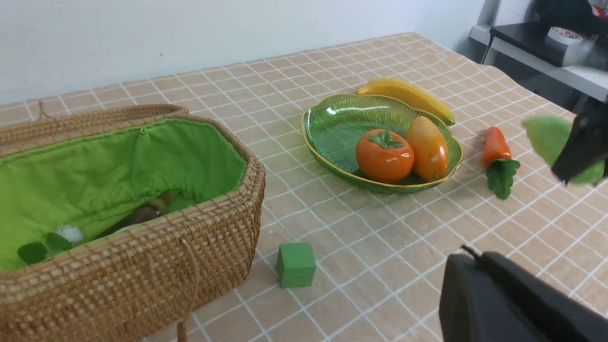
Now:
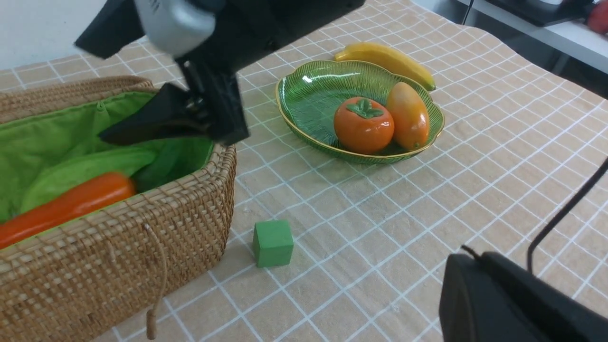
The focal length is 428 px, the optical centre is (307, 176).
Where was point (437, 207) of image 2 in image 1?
[455, 237]
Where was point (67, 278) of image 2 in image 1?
[109, 286]
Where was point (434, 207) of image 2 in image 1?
[453, 237]
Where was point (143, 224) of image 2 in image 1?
[180, 239]
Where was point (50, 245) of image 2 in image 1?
[97, 254]
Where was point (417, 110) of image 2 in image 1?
[437, 143]
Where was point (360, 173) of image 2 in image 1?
[380, 201]
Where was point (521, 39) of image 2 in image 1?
[539, 78]
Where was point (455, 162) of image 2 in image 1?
[474, 194]
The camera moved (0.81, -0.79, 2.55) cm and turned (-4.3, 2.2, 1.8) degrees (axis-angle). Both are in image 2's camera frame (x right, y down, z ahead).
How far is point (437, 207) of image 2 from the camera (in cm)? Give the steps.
In image 1: (455, 237)
Lens distortion: small
Corrected for the turn = (455, 237) rotated by (4.3, -2.2, -1.8) degrees = (437, 200)
Parallax in y = 200 - 207 = -7 px, too small to triangulate
Depth: about 56.9 cm
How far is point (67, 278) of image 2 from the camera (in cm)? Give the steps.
In image 1: (109, 286)
Lens distortion: small
Corrected for the turn = (109, 286) rotated by (4.3, -2.2, -1.8) degrees = (95, 260)
Parallax in x = 95 - 67 = 28 px
Pixels from centre = 95 - 307 = -212 px
Depth = (focal length * move right - pixels from centre * move ahead) / parallax = (428 * 0.81 - (-212) * 2.55) / 28 = (346.68 - (-540.6)) / 28 = 887.28 / 28 = 31.7 cm
